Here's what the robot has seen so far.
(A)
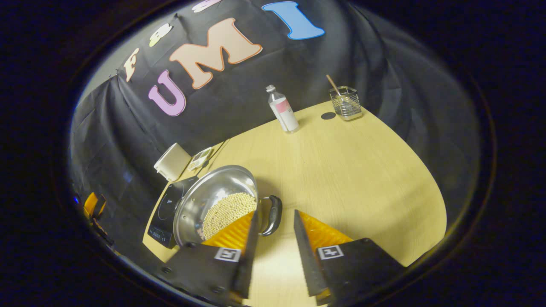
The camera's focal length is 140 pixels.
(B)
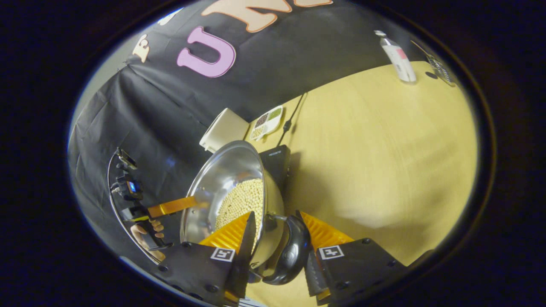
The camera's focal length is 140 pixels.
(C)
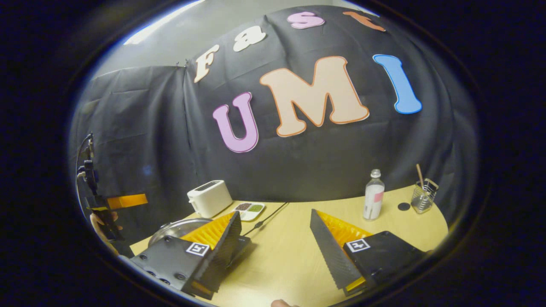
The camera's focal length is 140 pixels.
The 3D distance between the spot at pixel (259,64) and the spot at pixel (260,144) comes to 0.450 m.
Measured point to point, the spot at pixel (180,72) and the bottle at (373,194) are 1.522 m apart.
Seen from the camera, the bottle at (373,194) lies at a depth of 0.313 m.
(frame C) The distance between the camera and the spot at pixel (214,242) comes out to 0.078 m.
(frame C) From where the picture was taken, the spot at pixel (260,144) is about 0.630 m away.
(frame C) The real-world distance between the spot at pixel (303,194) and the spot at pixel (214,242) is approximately 0.572 m.
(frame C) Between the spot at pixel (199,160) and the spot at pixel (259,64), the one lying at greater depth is the spot at pixel (199,160).
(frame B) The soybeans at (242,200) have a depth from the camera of 0.248 m.
